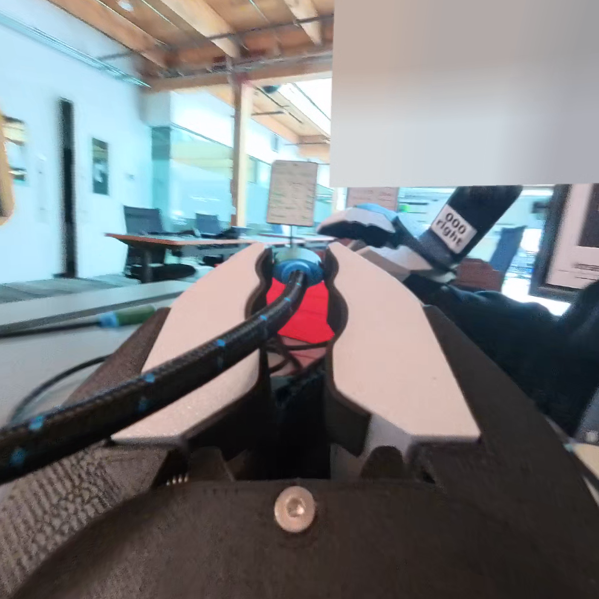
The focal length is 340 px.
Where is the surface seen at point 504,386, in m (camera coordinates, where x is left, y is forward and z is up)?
(-0.043, 0.073, -0.018)

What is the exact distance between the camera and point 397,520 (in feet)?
0.167

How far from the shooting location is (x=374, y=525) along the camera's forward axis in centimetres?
5.0

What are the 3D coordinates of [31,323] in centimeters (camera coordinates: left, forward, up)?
(42.3, 54.7, -3.5)

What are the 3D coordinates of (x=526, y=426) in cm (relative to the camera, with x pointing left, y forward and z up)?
(-4.2, 6.6, -2.3)

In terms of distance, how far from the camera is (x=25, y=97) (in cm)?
391.7

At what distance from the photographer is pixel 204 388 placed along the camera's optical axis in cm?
7.3

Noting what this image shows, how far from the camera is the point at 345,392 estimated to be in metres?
0.072

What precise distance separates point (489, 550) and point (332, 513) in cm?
2.1

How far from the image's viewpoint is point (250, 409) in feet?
0.235

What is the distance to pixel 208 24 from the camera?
390.7 centimetres

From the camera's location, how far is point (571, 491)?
5.7 cm

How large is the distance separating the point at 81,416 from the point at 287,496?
3.4 centimetres

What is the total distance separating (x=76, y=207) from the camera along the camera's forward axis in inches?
177.77

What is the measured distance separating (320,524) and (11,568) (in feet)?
0.140
